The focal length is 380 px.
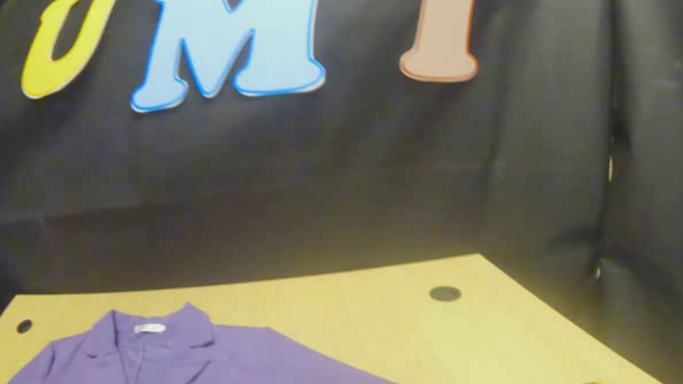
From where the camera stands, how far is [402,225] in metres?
0.696

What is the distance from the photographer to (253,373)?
37.7 cm

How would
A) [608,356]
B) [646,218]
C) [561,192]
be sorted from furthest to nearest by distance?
[561,192]
[646,218]
[608,356]

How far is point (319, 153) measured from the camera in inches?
25.15

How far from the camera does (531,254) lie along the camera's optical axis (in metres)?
0.665

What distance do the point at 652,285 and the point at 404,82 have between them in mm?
636

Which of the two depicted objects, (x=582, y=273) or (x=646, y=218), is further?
(x=582, y=273)

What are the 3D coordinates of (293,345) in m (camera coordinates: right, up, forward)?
(-0.074, -0.210, 0.435)

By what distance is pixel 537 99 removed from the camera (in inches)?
24.61

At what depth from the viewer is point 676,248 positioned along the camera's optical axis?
1.443 feet

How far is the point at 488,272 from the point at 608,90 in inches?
18.46

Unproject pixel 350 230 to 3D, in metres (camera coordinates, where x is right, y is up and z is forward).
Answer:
(0.015, -0.078, 0.682)

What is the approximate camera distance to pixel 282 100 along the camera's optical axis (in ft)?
1.994

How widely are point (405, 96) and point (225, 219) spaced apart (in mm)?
396

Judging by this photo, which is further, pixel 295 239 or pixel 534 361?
pixel 295 239

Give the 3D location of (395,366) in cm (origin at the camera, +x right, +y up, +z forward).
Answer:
(4.8, -22.4, 38.2)

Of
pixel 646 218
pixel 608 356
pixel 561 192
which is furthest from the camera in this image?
pixel 561 192

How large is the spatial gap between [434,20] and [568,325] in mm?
621

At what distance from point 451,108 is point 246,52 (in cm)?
39.3

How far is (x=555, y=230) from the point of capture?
2.083 feet

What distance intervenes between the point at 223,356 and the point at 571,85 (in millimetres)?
762

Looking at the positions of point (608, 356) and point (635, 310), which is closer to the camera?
point (608, 356)

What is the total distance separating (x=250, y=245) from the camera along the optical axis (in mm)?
658
